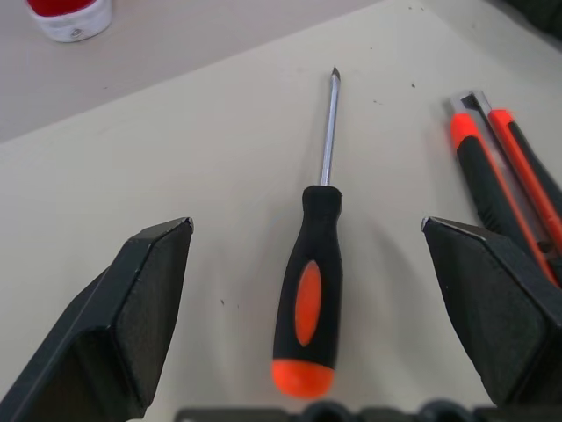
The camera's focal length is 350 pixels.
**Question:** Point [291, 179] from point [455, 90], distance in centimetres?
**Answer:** 10.5 cm.

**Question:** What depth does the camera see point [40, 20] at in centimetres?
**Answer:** 23.8 cm.

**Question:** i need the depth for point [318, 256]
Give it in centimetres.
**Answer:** 13.2 cm.

